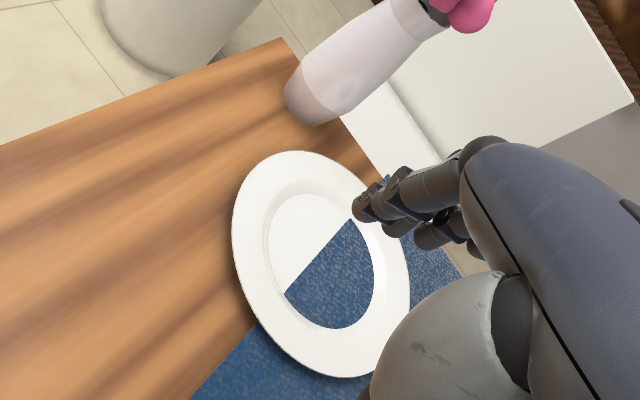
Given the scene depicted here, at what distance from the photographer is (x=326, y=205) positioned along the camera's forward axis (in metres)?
0.58

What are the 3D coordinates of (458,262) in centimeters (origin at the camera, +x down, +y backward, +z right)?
(28.4, -217.5, 62.8)

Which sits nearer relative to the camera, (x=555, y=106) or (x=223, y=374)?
(x=223, y=374)

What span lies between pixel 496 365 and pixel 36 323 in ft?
1.12

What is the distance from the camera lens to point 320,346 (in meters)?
0.48

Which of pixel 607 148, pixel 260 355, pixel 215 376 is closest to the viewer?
pixel 215 376

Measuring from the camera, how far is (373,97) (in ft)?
4.19

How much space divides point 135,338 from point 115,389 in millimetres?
39

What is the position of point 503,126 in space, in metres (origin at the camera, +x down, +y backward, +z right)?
(-0.194, -1.265, 0.484)

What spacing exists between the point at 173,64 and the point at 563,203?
4.835 ft

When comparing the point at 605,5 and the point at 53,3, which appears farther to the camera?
the point at 605,5

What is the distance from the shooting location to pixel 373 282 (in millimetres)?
582

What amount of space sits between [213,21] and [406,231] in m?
1.23

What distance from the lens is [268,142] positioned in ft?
1.85

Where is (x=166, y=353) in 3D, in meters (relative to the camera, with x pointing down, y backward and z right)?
(0.124, -0.388, -0.124)

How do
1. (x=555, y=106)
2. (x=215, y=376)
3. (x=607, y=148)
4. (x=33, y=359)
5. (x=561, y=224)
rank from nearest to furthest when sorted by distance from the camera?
(x=561, y=224)
(x=33, y=359)
(x=215, y=376)
(x=555, y=106)
(x=607, y=148)

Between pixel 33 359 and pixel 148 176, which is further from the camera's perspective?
pixel 148 176

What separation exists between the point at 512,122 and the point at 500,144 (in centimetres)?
122.2

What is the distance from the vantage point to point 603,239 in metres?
0.09

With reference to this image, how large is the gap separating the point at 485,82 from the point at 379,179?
700 mm

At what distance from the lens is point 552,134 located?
1.22 meters

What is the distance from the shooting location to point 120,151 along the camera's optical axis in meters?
0.43

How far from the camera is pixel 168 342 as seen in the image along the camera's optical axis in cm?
39.3
